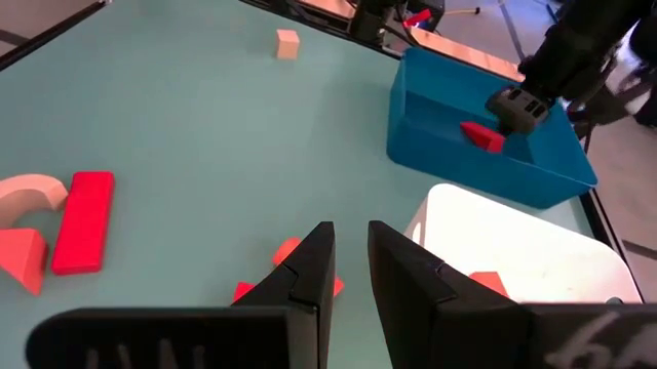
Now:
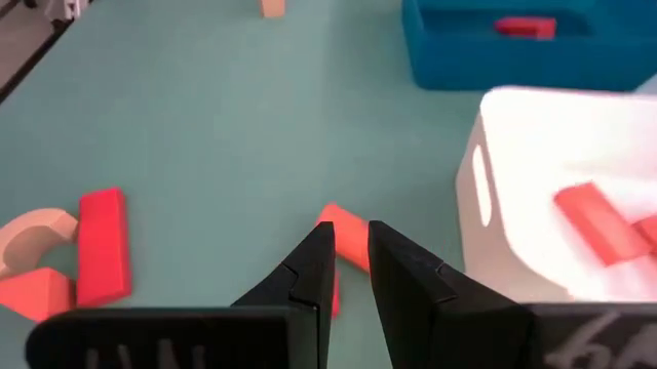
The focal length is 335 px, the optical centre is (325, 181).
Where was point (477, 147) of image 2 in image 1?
[419, 224]
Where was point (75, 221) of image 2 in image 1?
[66, 194]
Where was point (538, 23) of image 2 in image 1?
[491, 135]
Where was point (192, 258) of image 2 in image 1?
[163, 253]
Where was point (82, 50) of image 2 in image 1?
[105, 36]
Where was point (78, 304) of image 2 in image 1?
[50, 269]
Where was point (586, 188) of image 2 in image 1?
[493, 275]
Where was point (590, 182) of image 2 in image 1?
[496, 273]
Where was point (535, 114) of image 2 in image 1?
[467, 209]
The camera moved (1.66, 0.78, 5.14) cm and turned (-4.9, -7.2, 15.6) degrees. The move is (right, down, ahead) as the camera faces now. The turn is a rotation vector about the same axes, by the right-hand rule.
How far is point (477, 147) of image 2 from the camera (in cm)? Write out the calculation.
Match in image 1: (419, 224)
Lens distortion: small
Without the rotation = (419, 224) rotated by (4.9, 7.2, -15.6) degrees = (470, 163)
Parallax in y = 163 - 147 = 16 px
Pixels from centre = 163 - 181 = -18 px
Depth = (focal length * move down - pixels from centre * move ahead) / parallax = (335 * 0.78 - (-18) * 5.14) / 16 = (261.3 - (-92.52)) / 16 = 353.82 / 16 = 22.1 cm
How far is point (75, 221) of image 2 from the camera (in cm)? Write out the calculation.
Match in image 1: (66, 194)
Lens distortion: small
Without the rotation = (66, 194) rotated by (4.9, 7.2, -15.6) degrees = (137, 224)
Parallax in x = 137 - 75 = 62 px
Pixels from centre = 137 - 325 = -188 px
Depth = (focal length * move right - pixels from centre * move ahead) / parallax = (335 * 1.66 - (-188) * 5.14) / 62 = (556.1 - (-966.32)) / 62 = 1522.42 / 62 = 24.6 cm
